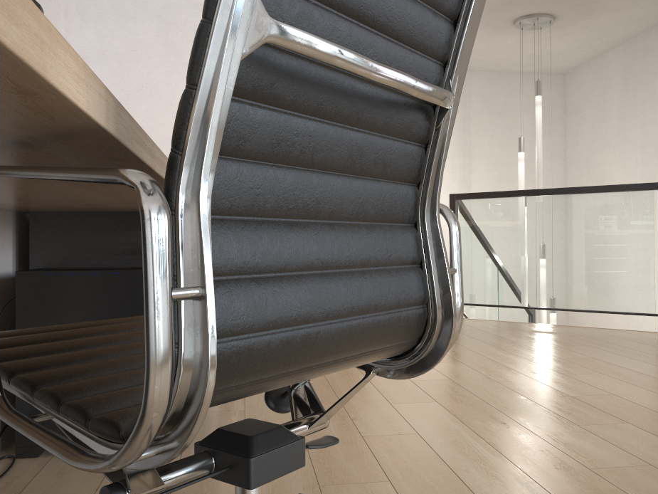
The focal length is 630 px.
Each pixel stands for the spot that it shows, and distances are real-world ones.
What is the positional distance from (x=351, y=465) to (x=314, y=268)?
1.14 meters

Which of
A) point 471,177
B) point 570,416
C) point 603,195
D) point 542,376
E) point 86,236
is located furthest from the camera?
point 471,177

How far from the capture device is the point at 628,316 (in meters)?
6.54

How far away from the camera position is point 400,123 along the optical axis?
32.8 inches

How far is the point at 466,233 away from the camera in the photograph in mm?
5056

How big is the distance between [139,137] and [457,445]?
4.75 feet

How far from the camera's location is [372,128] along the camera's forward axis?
0.79m

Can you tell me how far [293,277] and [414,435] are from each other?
4.67 ft

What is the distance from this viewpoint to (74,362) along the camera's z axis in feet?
2.55

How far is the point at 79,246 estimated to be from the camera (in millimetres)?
2026

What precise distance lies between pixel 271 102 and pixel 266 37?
0.08 m

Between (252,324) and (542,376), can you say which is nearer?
(252,324)

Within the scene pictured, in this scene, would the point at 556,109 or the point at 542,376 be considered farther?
the point at 556,109

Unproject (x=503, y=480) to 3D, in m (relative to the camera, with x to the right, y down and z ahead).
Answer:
(0.44, 0.59, 1.60)

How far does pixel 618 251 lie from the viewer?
172 inches

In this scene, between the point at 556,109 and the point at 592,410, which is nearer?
the point at 592,410

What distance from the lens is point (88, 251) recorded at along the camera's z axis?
203cm

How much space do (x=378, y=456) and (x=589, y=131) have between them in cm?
646

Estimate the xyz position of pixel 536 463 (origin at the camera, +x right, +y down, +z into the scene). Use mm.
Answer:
(561, 587, 1714)

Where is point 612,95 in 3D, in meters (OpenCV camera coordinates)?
(3.07, -1.65, 6.79)

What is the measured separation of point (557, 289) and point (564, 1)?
2607mm

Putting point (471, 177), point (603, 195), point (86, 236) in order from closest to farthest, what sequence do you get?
1. point (86, 236)
2. point (603, 195)
3. point (471, 177)

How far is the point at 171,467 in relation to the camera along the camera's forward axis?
766mm
